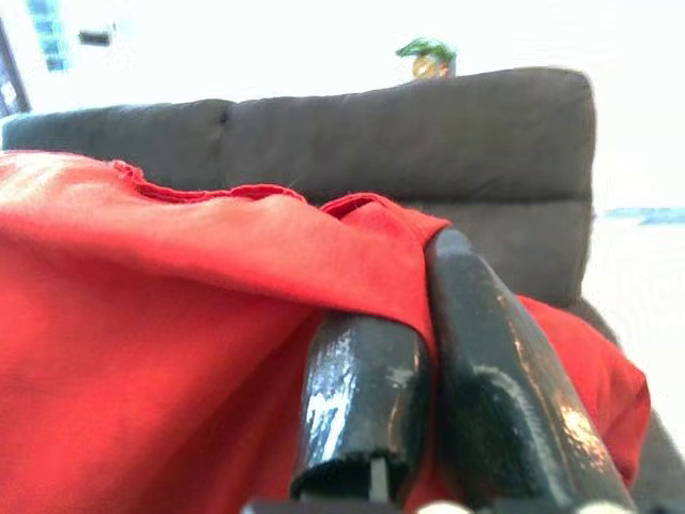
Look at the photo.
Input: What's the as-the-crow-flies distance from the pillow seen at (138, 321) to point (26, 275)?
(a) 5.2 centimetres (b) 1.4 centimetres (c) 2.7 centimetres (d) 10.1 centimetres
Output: c
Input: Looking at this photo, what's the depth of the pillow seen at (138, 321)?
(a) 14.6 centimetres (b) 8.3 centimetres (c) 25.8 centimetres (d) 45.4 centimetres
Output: b
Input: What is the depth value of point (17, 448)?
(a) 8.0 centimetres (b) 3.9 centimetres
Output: a
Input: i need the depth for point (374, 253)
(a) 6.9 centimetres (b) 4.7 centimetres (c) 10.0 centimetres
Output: a
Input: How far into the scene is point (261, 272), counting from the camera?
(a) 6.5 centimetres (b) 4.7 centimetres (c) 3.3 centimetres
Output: a
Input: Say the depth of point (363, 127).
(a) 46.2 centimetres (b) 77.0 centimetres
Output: b
